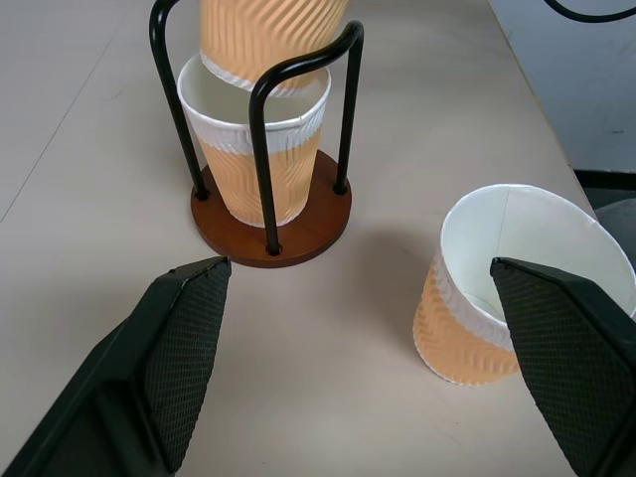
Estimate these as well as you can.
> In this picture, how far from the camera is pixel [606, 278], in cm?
15 cm
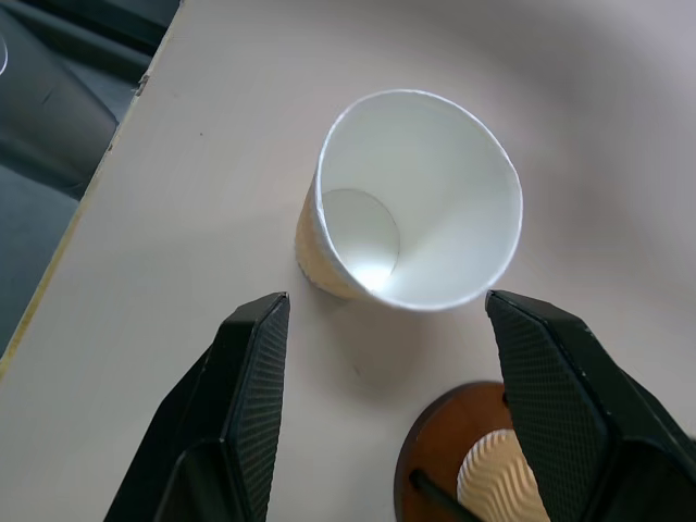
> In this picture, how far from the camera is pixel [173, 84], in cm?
20 cm
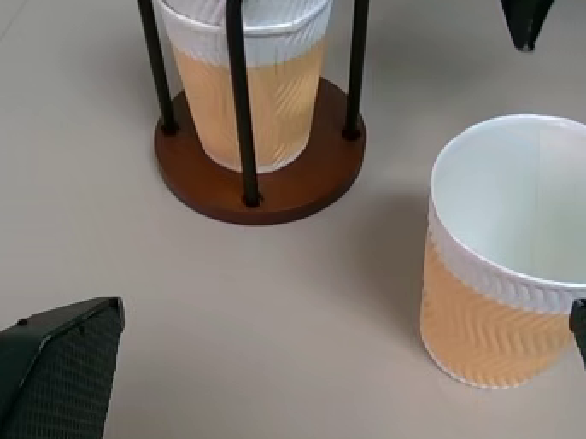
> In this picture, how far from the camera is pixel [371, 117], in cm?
35 cm
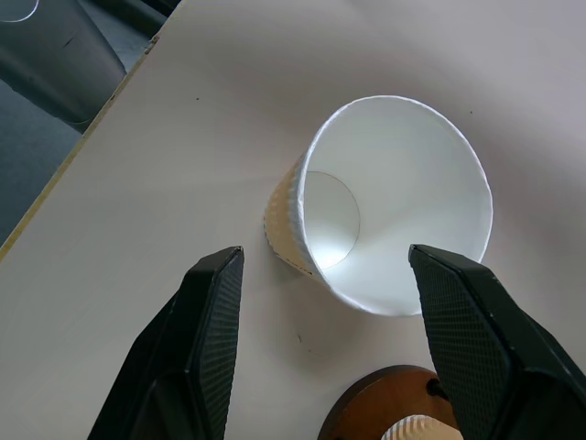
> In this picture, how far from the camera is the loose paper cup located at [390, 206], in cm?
18 cm
